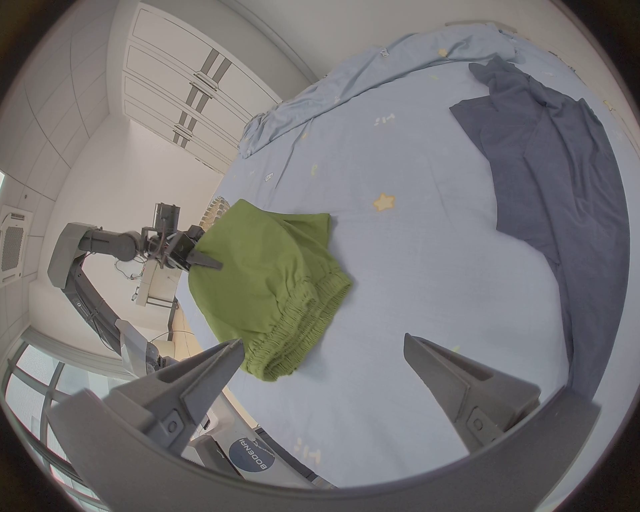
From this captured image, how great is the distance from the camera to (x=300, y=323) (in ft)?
0.73

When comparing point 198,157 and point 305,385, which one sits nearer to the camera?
point 305,385

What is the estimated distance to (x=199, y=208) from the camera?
229.1 centimetres

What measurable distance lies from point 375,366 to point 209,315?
0.856 ft

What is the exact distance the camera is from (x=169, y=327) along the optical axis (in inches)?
99.50

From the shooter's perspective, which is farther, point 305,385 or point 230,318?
point 230,318

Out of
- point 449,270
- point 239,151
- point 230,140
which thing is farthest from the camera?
point 230,140

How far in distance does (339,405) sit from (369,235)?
236 mm

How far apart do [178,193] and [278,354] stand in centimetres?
289.4

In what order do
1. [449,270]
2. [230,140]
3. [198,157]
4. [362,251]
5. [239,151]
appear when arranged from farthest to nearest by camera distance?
[198,157], [230,140], [239,151], [362,251], [449,270]

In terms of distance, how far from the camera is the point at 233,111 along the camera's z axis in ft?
3.61

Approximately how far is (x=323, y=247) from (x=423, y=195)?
167 mm

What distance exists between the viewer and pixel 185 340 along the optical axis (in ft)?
6.60

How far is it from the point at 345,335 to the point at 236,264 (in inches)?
8.09

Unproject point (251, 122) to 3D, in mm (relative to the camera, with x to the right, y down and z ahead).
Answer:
(-459, -917, 944)

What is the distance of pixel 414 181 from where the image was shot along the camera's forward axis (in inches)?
8.91

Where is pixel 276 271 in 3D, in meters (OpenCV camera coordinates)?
(-0.065, 0.023, 0.256)

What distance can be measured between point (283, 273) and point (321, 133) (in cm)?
44.9

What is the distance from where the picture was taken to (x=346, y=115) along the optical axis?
41.2 cm

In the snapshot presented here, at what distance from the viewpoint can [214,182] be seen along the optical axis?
7.431 ft

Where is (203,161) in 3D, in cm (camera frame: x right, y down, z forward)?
(-155.9, -128.2, 186.9)

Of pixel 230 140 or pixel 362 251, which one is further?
pixel 230 140

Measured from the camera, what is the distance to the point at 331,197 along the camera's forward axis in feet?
1.06
